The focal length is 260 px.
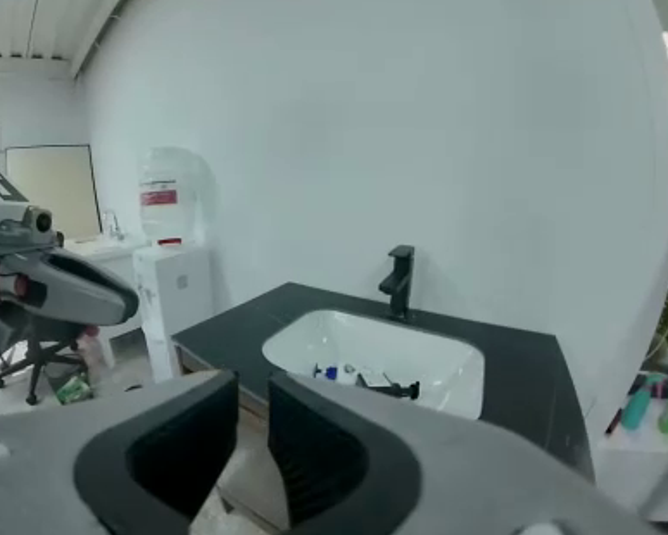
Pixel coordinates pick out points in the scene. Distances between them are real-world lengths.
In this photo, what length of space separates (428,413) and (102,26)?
9.366 feet

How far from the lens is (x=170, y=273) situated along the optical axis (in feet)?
3.007

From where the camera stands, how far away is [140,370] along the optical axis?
1328 millimetres

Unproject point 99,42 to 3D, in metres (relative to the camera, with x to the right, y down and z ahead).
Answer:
(-2.035, -2.142, 1.240)

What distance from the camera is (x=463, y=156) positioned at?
0.596 meters

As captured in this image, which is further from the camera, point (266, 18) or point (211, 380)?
point (266, 18)

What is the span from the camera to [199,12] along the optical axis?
76.2cm

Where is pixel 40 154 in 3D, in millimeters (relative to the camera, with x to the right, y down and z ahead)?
(-2787, -1088, 1348)

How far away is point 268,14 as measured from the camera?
26.02 inches

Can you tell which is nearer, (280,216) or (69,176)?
(280,216)

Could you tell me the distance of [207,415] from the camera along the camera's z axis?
7.7 centimetres

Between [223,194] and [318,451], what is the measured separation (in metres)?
1.051

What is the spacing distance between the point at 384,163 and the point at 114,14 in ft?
8.254

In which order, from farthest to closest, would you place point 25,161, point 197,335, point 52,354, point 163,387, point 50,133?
point 50,133 → point 25,161 → point 52,354 → point 197,335 → point 163,387

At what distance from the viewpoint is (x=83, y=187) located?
1.761 metres

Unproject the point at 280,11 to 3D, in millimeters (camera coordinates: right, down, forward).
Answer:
(-118, -870, 643)

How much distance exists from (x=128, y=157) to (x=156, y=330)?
1260 millimetres

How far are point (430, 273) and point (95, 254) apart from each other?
1.676 meters

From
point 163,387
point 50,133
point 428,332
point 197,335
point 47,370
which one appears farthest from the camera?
point 50,133

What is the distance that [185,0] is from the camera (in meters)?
0.767

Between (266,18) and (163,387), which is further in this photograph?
(266,18)

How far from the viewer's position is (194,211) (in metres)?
1.016

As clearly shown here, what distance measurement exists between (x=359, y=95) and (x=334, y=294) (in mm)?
586
